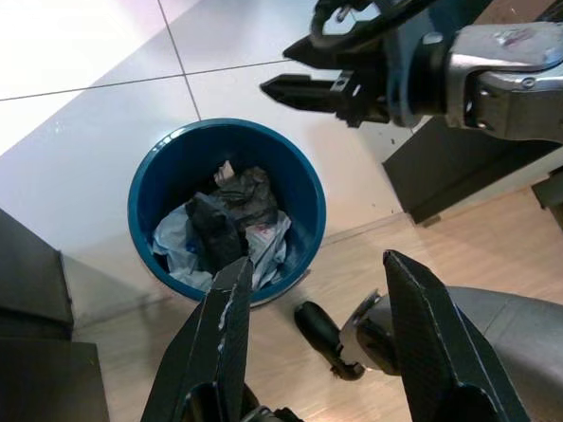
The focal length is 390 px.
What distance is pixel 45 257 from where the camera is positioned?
2.061ft

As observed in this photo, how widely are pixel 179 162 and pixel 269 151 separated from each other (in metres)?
0.148

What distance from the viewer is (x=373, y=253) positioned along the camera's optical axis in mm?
874

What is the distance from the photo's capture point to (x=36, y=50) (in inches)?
34.29

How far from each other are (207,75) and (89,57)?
0.270 metres

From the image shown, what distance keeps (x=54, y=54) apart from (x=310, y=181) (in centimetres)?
69.7

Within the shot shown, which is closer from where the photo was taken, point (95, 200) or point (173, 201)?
point (173, 201)

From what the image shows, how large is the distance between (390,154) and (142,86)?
2.044 ft

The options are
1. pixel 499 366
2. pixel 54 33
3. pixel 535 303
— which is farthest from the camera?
pixel 54 33

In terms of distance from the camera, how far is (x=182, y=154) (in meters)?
0.618

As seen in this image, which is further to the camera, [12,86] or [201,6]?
[201,6]

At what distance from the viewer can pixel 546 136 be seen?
213 millimetres

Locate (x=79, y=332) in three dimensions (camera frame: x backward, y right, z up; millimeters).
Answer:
(-698, -364, -218)

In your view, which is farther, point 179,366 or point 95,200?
point 95,200

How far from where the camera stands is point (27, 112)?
82.0 cm

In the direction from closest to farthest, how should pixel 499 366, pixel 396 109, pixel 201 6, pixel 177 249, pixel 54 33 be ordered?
1. pixel 499 366
2. pixel 396 109
3. pixel 177 249
4. pixel 54 33
5. pixel 201 6

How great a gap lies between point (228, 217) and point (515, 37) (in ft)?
1.545

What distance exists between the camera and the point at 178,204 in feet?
2.301

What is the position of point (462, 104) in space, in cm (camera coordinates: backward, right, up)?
(-22.7, 10.8, 6.4)

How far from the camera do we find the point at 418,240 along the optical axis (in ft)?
2.987

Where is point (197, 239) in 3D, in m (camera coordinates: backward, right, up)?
(-0.646, -0.139, -0.047)

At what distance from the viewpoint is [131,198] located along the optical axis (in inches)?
21.32

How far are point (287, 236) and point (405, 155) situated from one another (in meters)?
0.363
